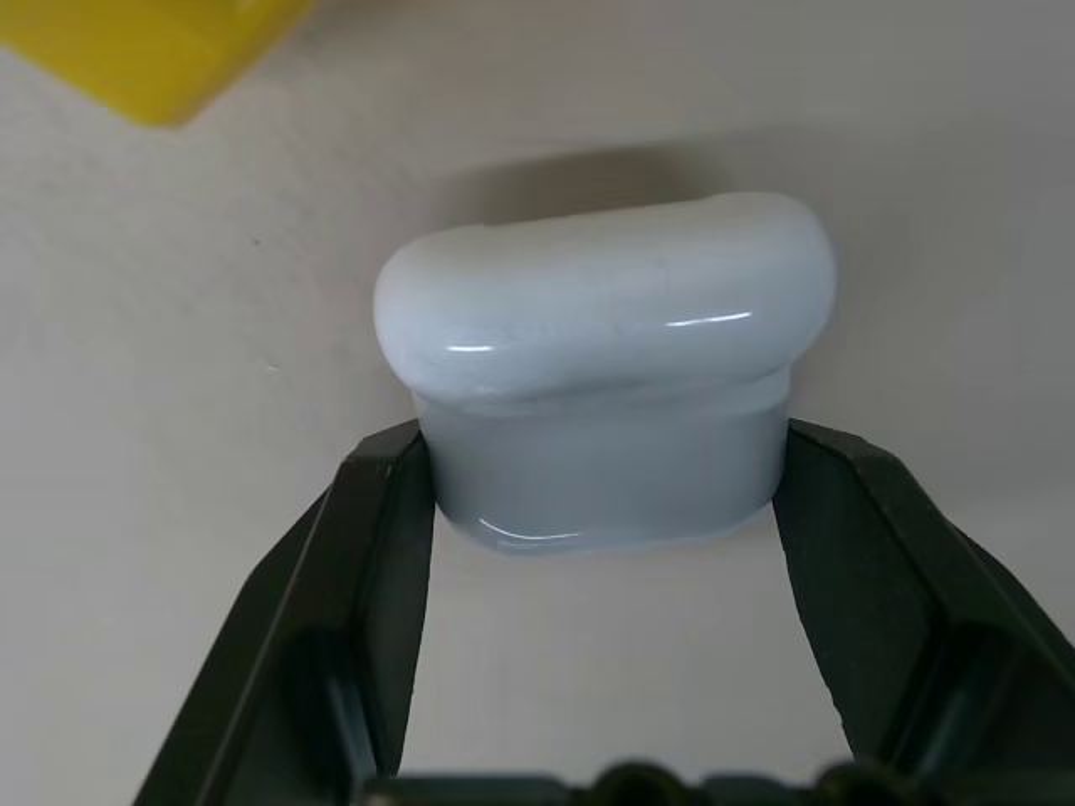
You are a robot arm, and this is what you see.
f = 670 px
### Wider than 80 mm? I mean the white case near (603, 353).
No

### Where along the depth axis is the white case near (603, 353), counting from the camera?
About 7.1 cm

